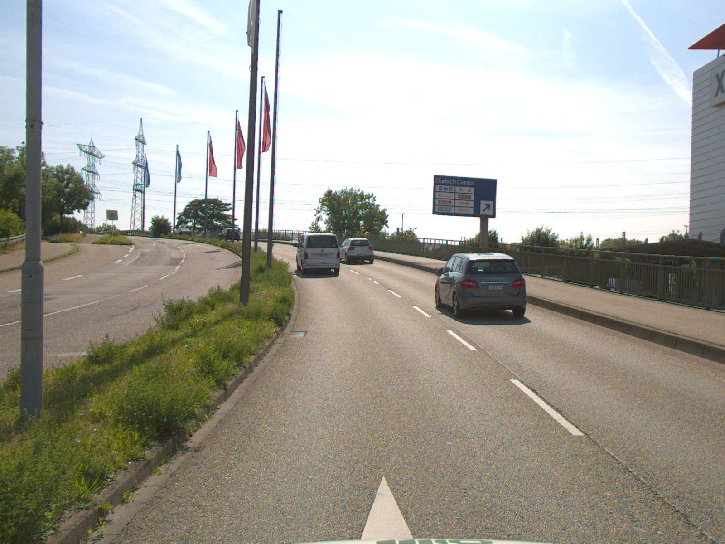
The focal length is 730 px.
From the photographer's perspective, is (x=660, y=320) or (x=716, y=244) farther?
(x=716, y=244)

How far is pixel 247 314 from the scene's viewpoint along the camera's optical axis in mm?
14913

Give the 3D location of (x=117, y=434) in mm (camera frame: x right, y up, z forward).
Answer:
(-1874, -1182, 5697)

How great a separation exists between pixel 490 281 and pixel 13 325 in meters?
10.2

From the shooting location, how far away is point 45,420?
18.8ft

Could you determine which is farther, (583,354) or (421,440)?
(583,354)

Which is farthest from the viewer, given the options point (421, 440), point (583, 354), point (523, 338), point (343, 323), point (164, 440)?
point (343, 323)

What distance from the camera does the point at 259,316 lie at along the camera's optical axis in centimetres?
1497

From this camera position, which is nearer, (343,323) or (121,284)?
(343,323)

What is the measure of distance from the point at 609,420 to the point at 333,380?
12.3ft

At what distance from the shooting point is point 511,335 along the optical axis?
572 inches

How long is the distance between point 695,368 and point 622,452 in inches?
201

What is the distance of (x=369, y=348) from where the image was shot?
41.5ft

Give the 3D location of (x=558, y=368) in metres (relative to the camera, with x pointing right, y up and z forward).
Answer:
(2.82, -1.32, 10.41)

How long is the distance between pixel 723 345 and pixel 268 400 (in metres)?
7.35

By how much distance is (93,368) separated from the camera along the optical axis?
313 inches

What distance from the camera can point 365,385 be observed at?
9.05 m

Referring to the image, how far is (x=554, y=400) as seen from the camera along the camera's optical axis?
26.7 ft

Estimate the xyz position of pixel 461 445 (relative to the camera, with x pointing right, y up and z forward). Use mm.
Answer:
(838, -1394, 6149)

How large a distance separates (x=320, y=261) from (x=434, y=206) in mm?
7467

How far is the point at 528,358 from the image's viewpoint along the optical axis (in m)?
11.4

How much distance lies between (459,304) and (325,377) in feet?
28.7

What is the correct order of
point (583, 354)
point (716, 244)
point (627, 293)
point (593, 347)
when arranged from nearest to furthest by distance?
point (583, 354) < point (593, 347) < point (627, 293) < point (716, 244)
